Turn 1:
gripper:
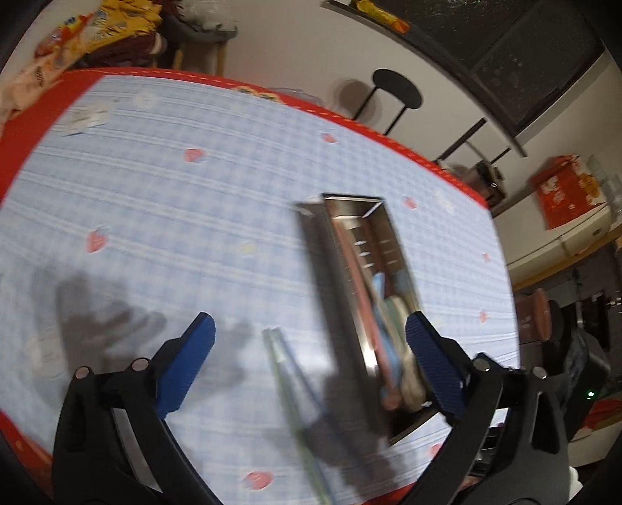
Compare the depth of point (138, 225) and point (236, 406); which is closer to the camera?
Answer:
point (236, 406)
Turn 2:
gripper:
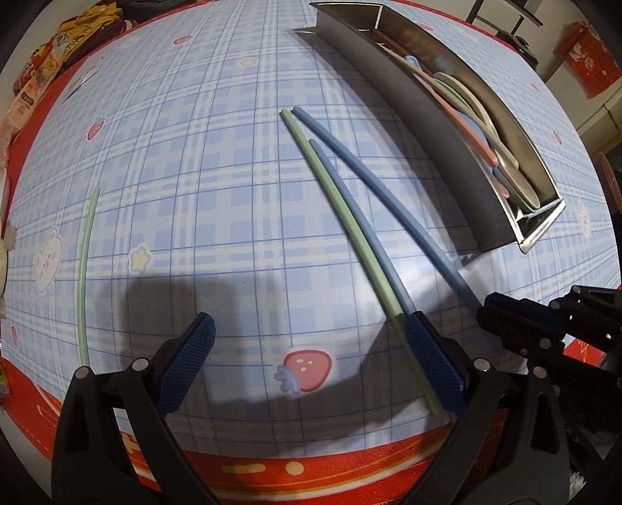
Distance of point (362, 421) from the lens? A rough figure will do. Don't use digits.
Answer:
four inches
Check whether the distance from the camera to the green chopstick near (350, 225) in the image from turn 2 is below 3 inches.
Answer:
nope
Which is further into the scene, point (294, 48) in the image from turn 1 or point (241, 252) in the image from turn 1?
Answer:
point (294, 48) in the image from turn 1
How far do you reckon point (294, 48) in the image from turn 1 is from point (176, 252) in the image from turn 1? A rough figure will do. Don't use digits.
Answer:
forty-two inches
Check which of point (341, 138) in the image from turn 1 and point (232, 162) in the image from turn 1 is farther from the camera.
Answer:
point (341, 138) in the image from turn 1
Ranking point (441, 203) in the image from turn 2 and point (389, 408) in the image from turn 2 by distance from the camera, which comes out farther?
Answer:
point (441, 203) in the image from turn 2
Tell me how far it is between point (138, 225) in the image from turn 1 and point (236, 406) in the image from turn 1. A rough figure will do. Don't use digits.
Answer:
eight inches
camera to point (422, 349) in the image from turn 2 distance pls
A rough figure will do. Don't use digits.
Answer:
four inches
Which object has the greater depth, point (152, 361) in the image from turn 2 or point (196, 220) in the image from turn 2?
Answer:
point (196, 220) in the image from turn 2
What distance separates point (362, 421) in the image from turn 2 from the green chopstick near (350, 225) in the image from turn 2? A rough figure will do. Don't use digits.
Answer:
four inches
